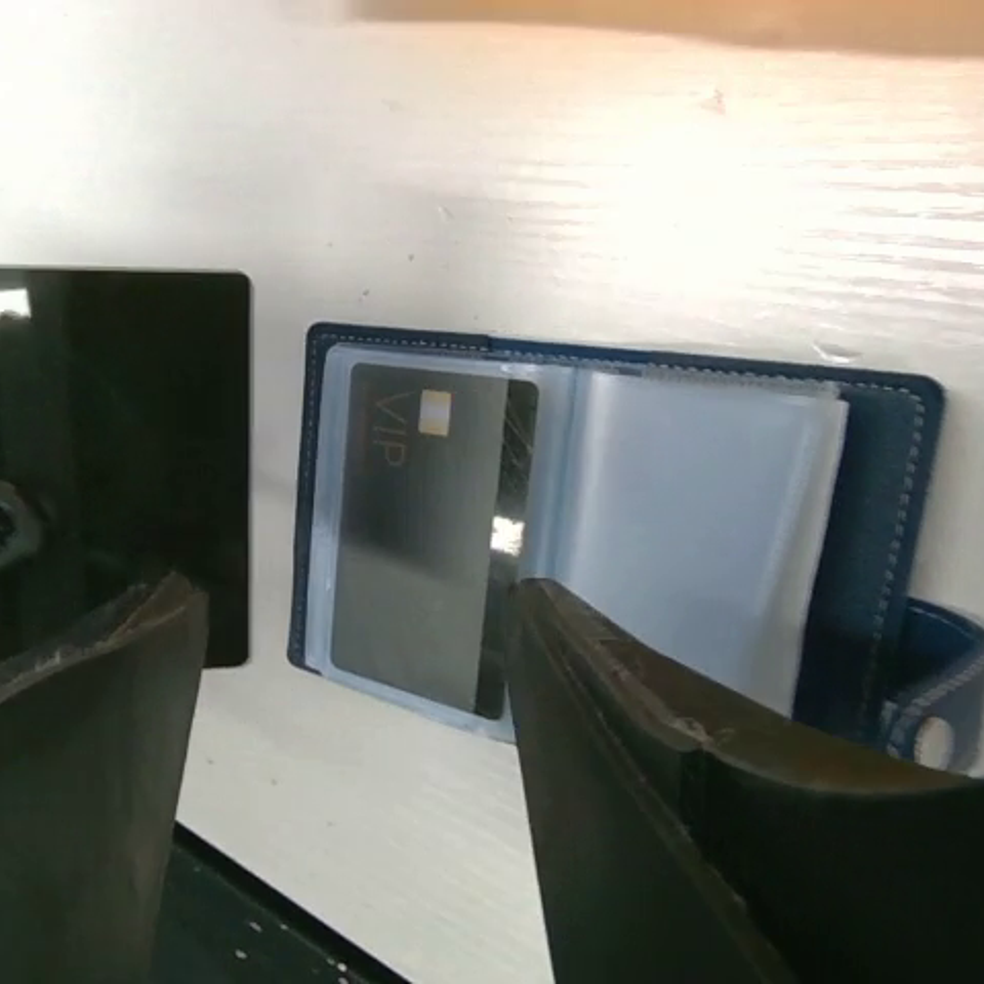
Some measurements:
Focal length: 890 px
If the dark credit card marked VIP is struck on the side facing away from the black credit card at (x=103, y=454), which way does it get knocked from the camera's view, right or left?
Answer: left
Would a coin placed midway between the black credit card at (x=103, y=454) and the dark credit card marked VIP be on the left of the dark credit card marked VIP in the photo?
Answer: yes
